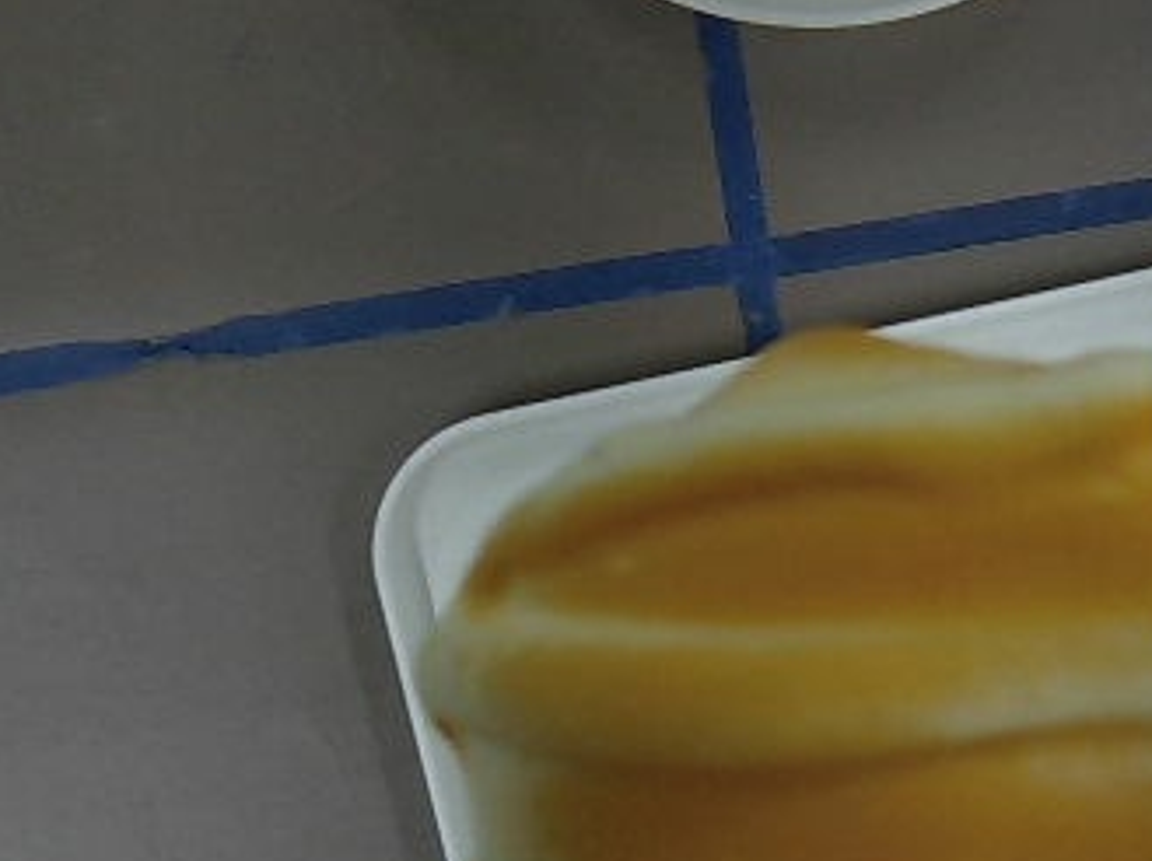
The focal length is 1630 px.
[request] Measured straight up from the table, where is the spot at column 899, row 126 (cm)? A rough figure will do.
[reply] ~0 cm
